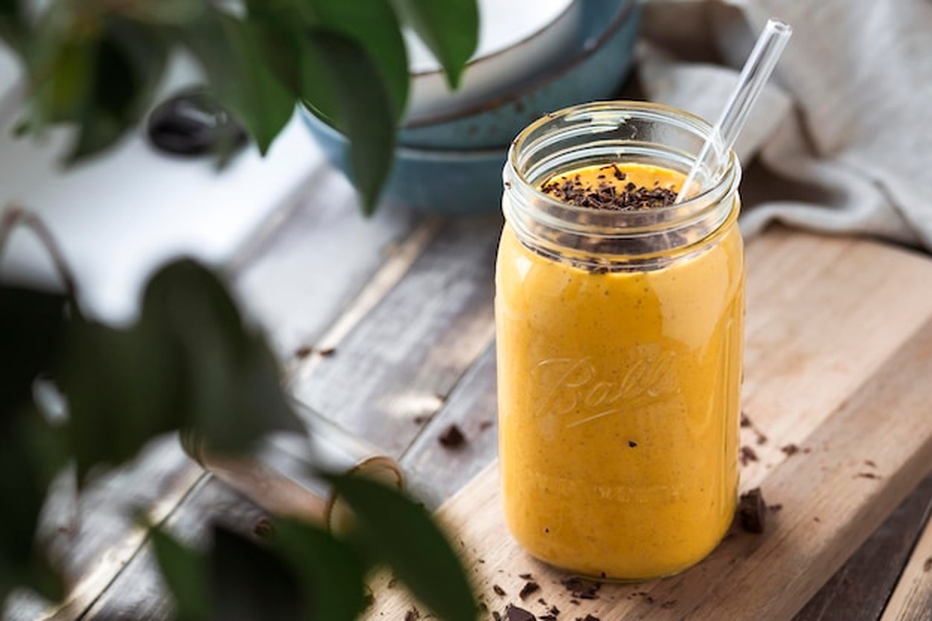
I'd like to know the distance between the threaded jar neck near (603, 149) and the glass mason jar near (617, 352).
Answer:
9.7 cm
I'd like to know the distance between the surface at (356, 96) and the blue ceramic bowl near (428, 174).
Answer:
57.0 cm
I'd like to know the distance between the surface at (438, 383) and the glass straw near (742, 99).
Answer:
25.5 cm
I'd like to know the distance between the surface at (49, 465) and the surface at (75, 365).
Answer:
2.4 cm
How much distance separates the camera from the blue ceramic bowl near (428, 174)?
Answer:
106.7 cm
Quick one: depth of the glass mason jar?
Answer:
78.0 cm
